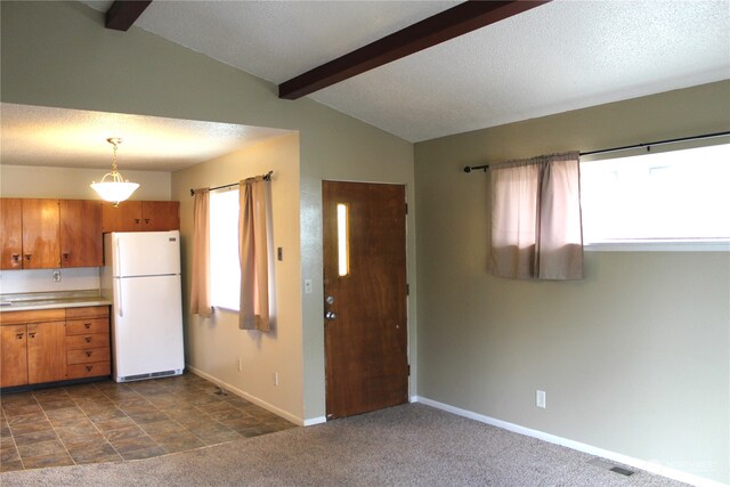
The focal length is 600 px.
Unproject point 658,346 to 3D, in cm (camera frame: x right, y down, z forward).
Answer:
(181, 63, 369)

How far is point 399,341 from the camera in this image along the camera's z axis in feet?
17.7

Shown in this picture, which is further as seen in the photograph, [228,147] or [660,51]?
[228,147]

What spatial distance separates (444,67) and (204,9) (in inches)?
60.9

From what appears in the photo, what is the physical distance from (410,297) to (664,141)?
8.38ft

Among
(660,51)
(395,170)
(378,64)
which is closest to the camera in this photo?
(660,51)

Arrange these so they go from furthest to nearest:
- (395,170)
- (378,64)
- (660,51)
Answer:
(395,170)
(378,64)
(660,51)

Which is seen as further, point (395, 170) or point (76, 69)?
point (395, 170)

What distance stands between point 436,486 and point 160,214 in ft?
15.5

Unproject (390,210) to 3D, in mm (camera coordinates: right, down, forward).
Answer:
(229, -296, 5348)

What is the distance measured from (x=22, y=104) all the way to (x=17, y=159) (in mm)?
2649

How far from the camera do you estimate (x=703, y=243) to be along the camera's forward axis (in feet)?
11.4

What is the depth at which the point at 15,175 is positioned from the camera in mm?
6406

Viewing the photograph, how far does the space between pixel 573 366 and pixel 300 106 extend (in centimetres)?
284

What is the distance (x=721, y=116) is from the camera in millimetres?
3381

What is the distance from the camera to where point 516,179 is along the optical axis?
441 cm

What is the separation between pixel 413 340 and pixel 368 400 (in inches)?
27.0

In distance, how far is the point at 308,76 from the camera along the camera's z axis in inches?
171

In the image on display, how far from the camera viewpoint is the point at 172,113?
414 centimetres

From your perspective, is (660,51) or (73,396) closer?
(660,51)

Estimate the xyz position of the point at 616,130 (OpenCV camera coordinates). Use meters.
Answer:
(1.63, -0.73, 3.87)

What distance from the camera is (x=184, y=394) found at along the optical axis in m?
5.88

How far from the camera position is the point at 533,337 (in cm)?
442
